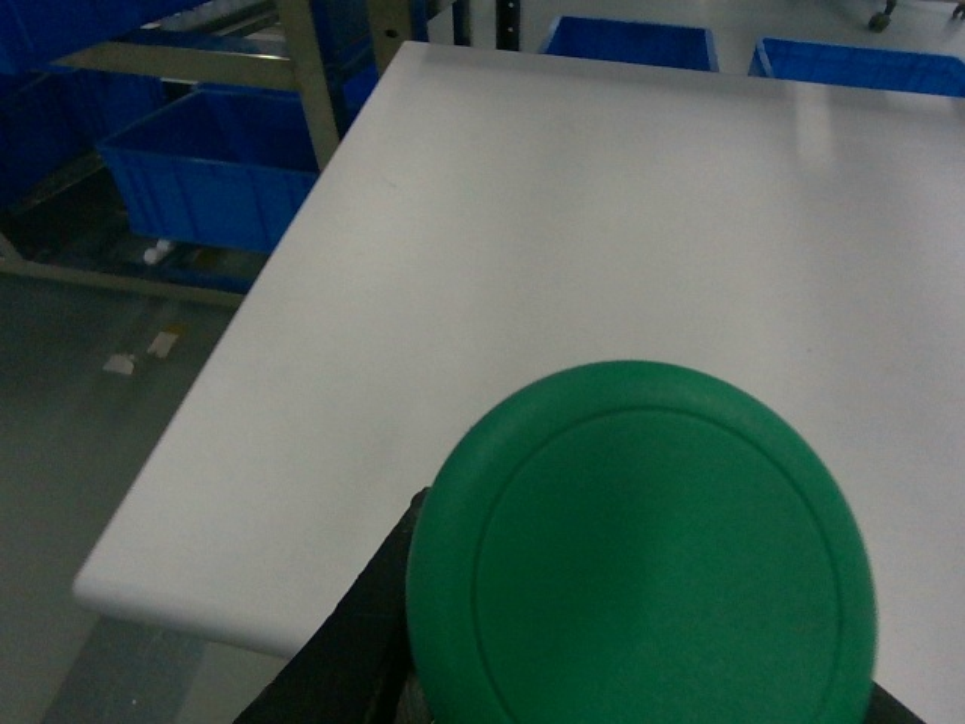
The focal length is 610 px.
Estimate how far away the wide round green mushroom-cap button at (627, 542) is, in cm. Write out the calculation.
Actual span: about 4.8 cm
Endpoints: (412, 542), (863, 542)
Apparent span = 863 - 412 = 451 px
Depth = focal length * actual span / apparent span = 610 * 4.8 / 451 = 6.5 cm
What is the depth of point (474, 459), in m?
0.07
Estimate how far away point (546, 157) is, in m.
0.44
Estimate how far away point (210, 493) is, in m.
0.28
